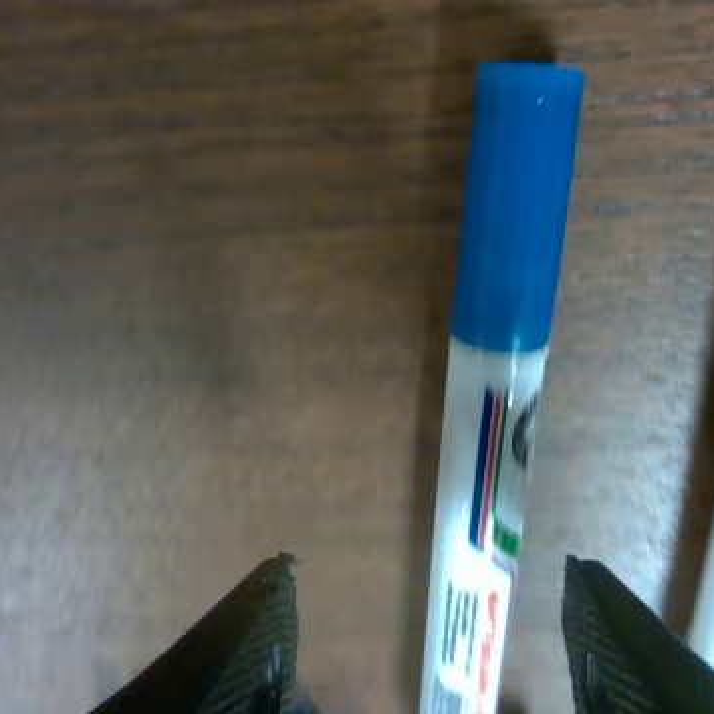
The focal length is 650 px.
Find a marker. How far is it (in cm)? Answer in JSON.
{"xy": [526, 92], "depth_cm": 8.2}
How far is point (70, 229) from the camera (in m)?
0.106
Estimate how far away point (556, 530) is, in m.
0.122
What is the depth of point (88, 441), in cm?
12.1
